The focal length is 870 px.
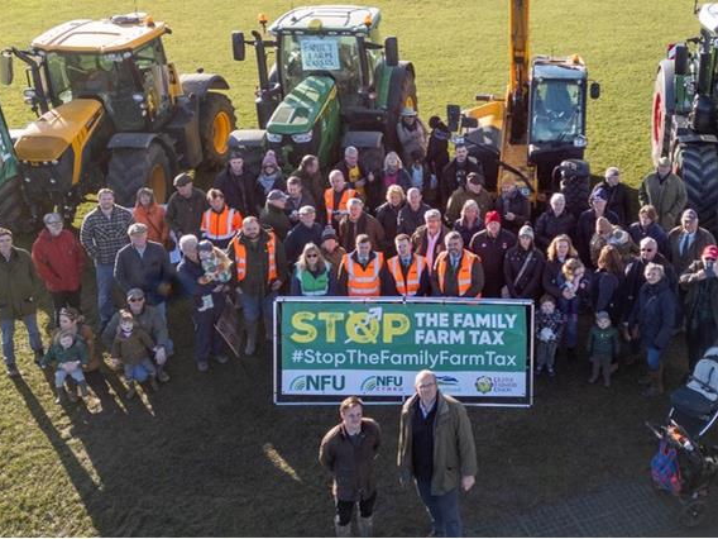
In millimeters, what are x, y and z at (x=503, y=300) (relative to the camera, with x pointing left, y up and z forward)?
(-1216, -260, 7244)

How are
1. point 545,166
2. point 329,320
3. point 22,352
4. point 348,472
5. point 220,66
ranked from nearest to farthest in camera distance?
point 348,472
point 329,320
point 22,352
point 545,166
point 220,66

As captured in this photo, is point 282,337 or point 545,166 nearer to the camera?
point 282,337

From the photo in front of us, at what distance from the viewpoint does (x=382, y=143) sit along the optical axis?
11333 millimetres

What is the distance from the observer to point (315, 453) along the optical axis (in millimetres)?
7158

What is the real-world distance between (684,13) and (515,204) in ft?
47.1

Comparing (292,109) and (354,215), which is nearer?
(354,215)

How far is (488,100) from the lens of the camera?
12797mm

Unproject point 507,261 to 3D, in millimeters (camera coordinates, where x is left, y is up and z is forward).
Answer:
(-1342, 74, 7786)

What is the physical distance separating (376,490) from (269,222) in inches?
129

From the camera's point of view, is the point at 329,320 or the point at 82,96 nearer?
the point at 329,320

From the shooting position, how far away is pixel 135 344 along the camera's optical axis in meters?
7.85

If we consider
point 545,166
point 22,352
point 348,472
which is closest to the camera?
point 348,472

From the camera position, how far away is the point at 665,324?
23.9ft

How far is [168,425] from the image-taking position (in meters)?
7.60

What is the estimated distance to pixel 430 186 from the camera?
10636mm

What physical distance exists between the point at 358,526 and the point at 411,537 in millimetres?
399

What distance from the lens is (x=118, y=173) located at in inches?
412

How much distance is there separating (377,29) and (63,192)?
4.73m

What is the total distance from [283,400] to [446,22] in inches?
613

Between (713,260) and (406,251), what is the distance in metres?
2.60

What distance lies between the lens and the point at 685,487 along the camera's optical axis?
20.2ft

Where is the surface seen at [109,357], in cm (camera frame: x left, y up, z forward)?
(245, -86, 864)
